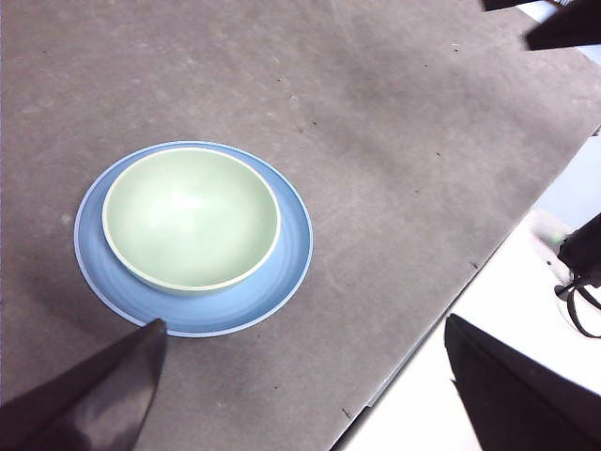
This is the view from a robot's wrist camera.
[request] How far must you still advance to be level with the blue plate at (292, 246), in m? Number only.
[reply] 0.267
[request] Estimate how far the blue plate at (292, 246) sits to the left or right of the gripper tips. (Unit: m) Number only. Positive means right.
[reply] -0.015
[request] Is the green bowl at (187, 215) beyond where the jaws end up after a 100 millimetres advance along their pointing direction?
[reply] yes
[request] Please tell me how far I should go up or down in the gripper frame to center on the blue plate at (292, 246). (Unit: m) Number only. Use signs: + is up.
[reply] -0.089
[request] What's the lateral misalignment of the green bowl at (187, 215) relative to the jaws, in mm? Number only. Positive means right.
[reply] -114
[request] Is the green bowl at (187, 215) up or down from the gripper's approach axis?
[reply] down
